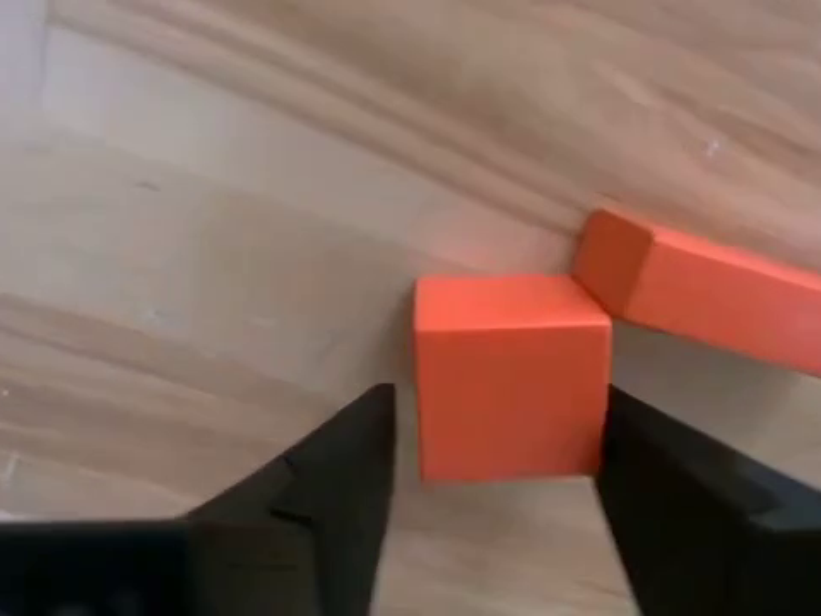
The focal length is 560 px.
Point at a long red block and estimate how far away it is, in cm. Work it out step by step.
Position in the image: (691, 288)
Edges: (763, 359), (790, 267)
Size in pixels = √((790 - 763)² + (359 - 267)²) = 96 px
True size ≈ 1.5 cm
Depth = focal length × true size / size in pixels = 560 × 1.5 / 96 = 8.8 cm
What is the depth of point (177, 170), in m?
0.10
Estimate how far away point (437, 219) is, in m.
0.11
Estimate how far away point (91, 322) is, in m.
0.11
